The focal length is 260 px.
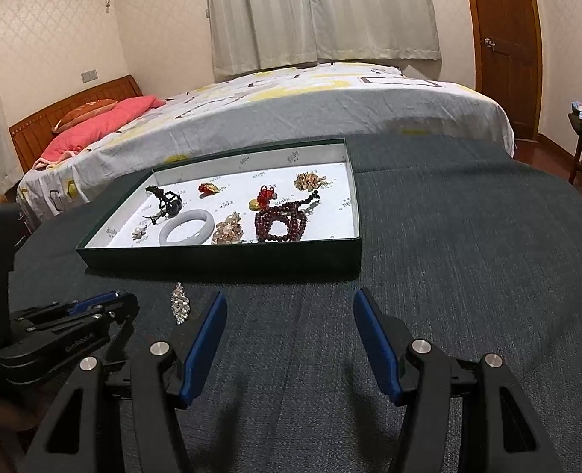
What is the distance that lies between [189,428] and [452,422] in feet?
0.515

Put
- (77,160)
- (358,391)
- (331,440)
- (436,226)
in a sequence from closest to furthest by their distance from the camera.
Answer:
(331,440)
(358,391)
(436,226)
(77,160)

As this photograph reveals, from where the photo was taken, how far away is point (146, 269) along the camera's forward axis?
0.239 metres

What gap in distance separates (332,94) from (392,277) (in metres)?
0.448

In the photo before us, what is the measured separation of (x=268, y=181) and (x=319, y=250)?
0.186 m

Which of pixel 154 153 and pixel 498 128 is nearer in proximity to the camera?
pixel 498 128

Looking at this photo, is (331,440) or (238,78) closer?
(331,440)

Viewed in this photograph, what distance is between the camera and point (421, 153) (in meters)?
0.374

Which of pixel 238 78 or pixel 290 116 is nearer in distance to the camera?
pixel 290 116

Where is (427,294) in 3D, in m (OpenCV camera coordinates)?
(0.100, 0.043, 0.171)

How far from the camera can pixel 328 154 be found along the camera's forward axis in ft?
1.158

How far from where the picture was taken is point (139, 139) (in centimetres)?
61.9

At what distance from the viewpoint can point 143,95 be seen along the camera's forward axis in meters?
1.866

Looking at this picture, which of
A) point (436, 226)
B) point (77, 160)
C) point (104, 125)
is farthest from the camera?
point (104, 125)

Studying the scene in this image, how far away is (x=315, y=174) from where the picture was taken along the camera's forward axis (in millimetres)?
339

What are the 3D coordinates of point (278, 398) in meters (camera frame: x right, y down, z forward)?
(-0.007, 0.097, 0.136)

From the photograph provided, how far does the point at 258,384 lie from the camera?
145 millimetres

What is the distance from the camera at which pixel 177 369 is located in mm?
68

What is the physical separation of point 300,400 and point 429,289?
12.0 cm

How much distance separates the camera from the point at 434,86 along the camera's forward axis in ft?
1.676

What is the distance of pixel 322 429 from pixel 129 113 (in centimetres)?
170.8

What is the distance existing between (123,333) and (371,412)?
20.6 cm

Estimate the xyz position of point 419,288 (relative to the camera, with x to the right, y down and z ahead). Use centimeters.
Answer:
(9.7, 3.9, 17.8)
